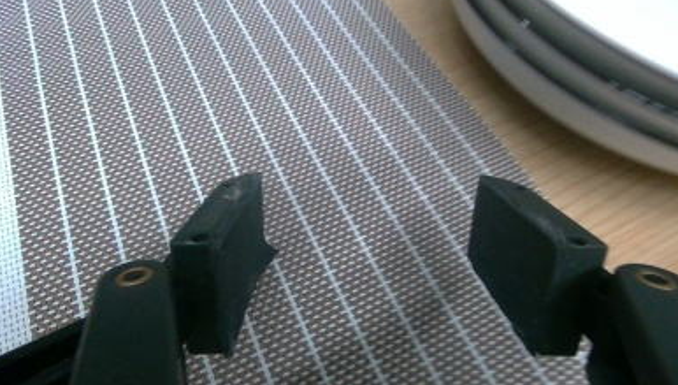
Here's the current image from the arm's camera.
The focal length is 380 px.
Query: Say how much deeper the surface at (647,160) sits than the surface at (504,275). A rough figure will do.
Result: 3 centimeters
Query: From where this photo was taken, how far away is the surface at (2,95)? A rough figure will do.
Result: 13 centimeters
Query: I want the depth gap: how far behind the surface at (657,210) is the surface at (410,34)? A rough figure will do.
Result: 3 centimeters
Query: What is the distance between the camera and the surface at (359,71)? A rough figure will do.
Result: 15 centimeters
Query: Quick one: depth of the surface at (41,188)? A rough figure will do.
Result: 12 centimeters
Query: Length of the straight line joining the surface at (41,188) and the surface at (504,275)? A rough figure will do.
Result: 13 centimeters
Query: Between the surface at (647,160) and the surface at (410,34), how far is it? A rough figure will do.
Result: 10 centimeters
